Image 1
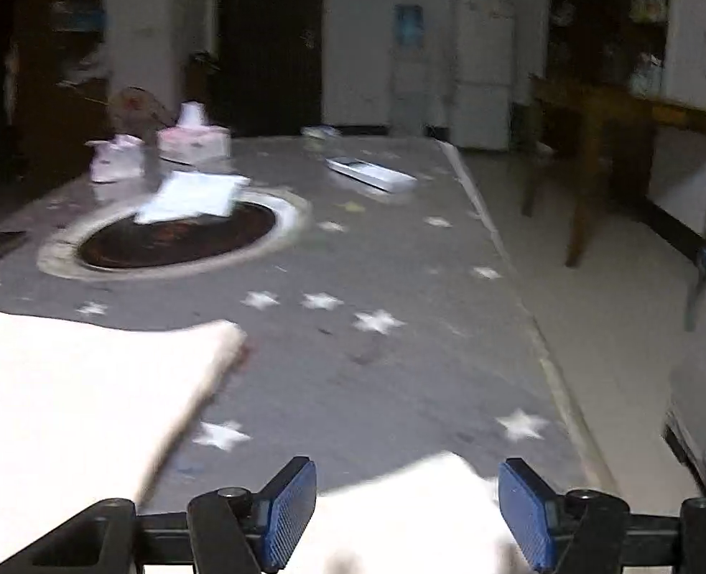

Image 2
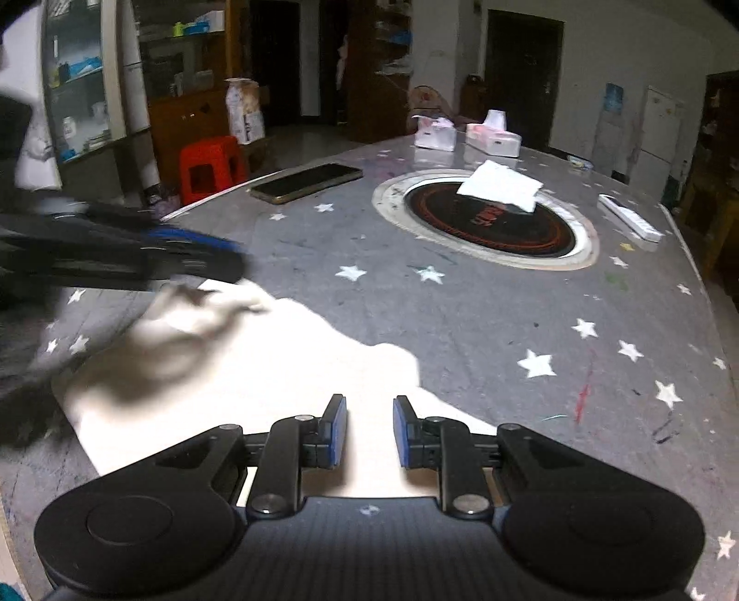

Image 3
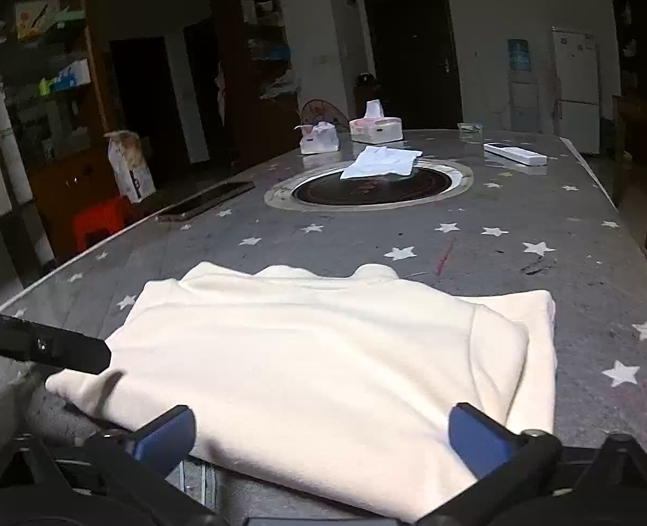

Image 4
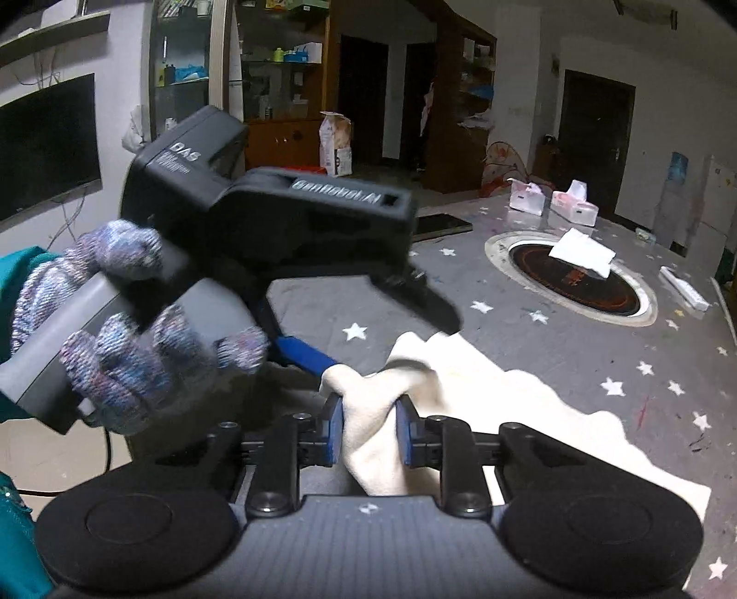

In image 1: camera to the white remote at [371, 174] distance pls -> About 706 millimeters.
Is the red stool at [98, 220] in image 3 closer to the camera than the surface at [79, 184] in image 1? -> No.
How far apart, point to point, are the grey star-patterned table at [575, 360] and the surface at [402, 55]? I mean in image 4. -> About 5236 millimeters.
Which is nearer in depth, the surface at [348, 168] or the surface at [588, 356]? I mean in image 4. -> The surface at [588, 356].
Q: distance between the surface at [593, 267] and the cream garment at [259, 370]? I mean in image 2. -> About 344 millimeters.
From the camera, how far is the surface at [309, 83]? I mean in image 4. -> About 2018 millimeters.
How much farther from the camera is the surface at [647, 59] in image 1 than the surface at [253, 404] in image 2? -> 2077 millimeters.
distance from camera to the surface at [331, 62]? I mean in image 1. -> About 4547 millimeters.
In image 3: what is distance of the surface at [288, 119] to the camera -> About 4093 millimeters.
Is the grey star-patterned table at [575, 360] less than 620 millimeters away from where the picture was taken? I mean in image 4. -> Yes.
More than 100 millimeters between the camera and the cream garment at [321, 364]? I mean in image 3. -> Yes.
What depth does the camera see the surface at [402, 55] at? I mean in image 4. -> About 3842 millimeters.
